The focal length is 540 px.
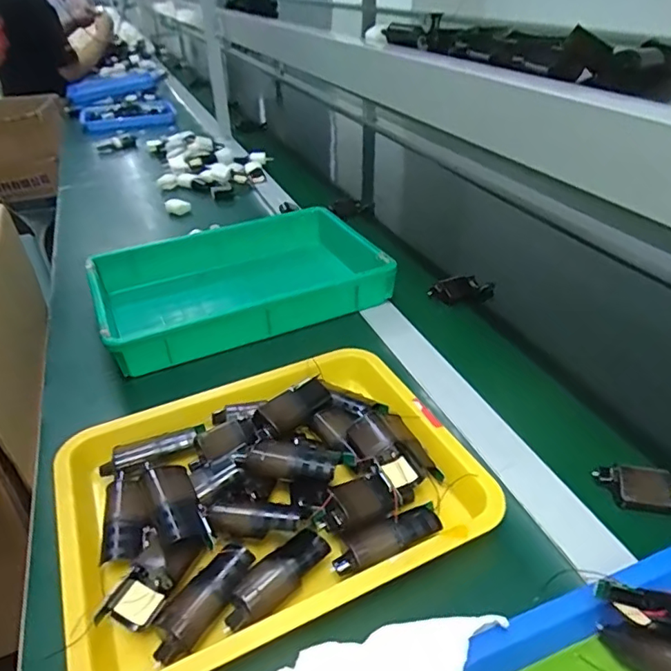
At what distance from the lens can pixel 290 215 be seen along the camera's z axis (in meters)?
0.86

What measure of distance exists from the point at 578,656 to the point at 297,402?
0.30m

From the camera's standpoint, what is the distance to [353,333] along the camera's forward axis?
2.477ft

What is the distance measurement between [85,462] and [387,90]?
1.24 metres

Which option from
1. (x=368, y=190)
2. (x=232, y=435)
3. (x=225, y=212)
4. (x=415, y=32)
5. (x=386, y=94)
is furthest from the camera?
(x=368, y=190)

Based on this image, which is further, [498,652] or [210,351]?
[210,351]

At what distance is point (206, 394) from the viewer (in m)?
0.56

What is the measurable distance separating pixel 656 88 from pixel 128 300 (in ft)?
2.26

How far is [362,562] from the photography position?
395 mm

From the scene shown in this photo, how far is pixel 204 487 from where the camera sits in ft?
1.51

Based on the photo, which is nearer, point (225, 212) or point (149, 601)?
point (149, 601)

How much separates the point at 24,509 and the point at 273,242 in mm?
519

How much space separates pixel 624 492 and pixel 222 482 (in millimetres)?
348

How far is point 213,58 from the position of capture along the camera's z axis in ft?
4.48

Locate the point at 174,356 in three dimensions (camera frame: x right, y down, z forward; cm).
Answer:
(-19.0, 2.5, 63.7)

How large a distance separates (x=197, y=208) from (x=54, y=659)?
3.003ft

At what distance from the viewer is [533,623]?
13.59 inches

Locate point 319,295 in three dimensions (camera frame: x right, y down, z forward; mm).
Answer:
(-20, -50, 682)

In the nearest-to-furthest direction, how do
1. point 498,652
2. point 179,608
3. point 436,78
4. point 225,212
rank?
point 498,652 < point 179,608 < point 225,212 < point 436,78

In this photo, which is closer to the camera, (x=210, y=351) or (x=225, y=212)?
(x=210, y=351)

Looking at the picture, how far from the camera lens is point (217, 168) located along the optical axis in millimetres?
1203

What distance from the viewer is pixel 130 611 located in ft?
1.24

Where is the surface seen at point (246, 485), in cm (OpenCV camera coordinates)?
(-7.7, 13.0, 46.8)
